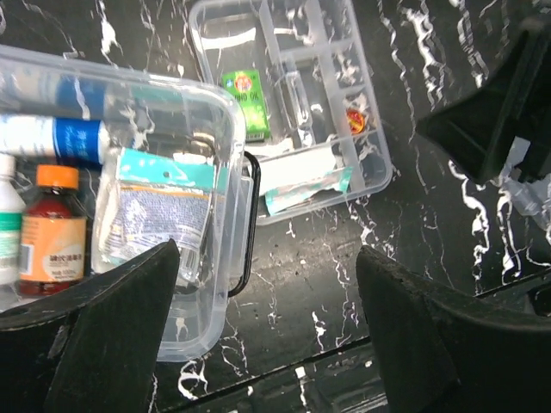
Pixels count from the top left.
- Would a 20 centimeters advance of the TCP along its approach vector fall short of the packet at pixel (153, 198)?
- no
- Where's the packet at pixel (153, 198) relative to the claw, left or right?
- Left for the packet at pixel (153, 198).
